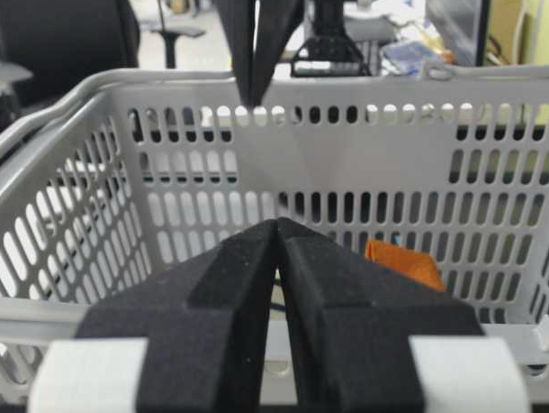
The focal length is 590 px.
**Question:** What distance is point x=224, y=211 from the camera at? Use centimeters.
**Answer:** Around 46.2 centimeters

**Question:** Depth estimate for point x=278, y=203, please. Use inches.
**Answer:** Around 18.0 inches

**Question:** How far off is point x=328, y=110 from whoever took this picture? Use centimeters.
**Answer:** Around 42.3 centimeters

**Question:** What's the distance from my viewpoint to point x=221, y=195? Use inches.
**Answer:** Around 18.0 inches

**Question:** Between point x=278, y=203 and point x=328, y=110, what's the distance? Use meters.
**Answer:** Around 0.083 meters

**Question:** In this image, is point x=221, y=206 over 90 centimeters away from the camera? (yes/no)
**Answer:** No

